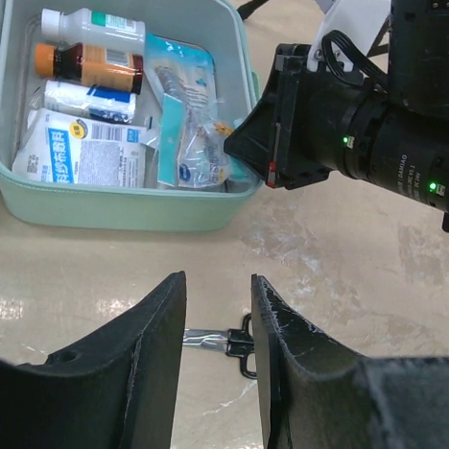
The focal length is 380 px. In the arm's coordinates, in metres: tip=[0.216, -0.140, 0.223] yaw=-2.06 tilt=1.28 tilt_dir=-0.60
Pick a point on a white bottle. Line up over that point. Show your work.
White bottle: at (85, 26)
Where the gripper would land: (139, 341)
Error right in the image ≈ -0.091 m
Error up in the image ≈ 0.290 m
Image right, in the arm's axes = (cos(yaw), sin(yaw)) = (cos(-2.06), sin(-2.06)) = (-0.470, -0.883)
Image up, in the arm's axes = (-sin(yaw), cos(yaw)) = (0.883, -0.470)
Move = error right × image right + error up × image up = -0.091 × (-0.470, -0.883) + 0.290 × (0.883, -0.470) = (0.299, -0.056) m
New position = tip + move = (0.216, -0.140) + (0.299, -0.056) = (0.515, -0.196) m
Length of the move = √(0.299² + (-0.056)²) = 0.304 m
Lined up already (within 0.02 m)? 0.304 ≥ 0.02, so no
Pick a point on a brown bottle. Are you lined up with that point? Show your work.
Brown bottle: at (94, 65)
Where the gripper would land: (139, 341)
Error right in the image ≈ -0.076 m
Error up in the image ≈ 0.244 m
Image right, in the arm's axes = (cos(yaw), sin(yaw)) = (cos(-2.06), sin(-2.06)) = (-0.470, -0.883)
Image up, in the arm's axes = (-sin(yaw), cos(yaw)) = (0.883, -0.470)
Move = error right × image right + error up × image up = -0.076 × (-0.470, -0.883) + 0.244 × (0.883, -0.470) = (0.251, -0.048) m
New position = tip + move = (0.216, -0.140) + (0.251, -0.048) = (0.467, -0.188) m
Length of the move = √(0.251² + (-0.048)²) = 0.256 m
Lined up (within 0.02 m)? 0.256 ≥ 0.02, so no
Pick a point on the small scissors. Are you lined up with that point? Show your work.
Small scissors: at (235, 342)
Where the gripper would land: (139, 341)
Error right in the image ≈ 0.089 m
Error up in the image ≈ 0.002 m
Image right, in the arm's axes = (cos(yaw), sin(yaw)) = (cos(-2.06), sin(-2.06)) = (-0.470, -0.883)
Image up, in the arm's axes = (-sin(yaw), cos(yaw)) = (0.883, -0.470)
Move = error right × image right + error up × image up = 0.089 × (-0.470, -0.883) + 0.002 × (0.883, -0.470) = (-0.040, -0.080) m
New position = tip + move = (0.216, -0.140) + (-0.040, -0.080) = (0.176, -0.220) m
Length of the move = √((-0.040)² + (-0.080)²) = 0.089 m
Lined up (within 0.02 m)? 0.089 ≥ 0.02, so no
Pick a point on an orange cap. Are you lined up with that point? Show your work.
Orange cap: at (45, 51)
Where the gripper would land: (139, 341)
Error right in the image ≈ -0.120 m
Error up in the image ≈ 0.249 m
Image right, in the arm's axes = (cos(yaw), sin(yaw)) = (cos(-2.06), sin(-2.06)) = (-0.470, -0.883)
Image up, in the arm's axes = (-sin(yaw), cos(yaw)) = (0.883, -0.470)
Move = error right × image right + error up × image up = -0.120 × (-0.470, -0.883) + 0.249 × (0.883, -0.470) = (0.276, -0.011) m
New position = tip + move = (0.216, -0.140) + (0.276, -0.011) = (0.492, -0.151) m
Length of the move = √(0.276² + (-0.011)²) = 0.276 m
Lined up (within 0.02 m)? 0.276 ≥ 0.02, so no
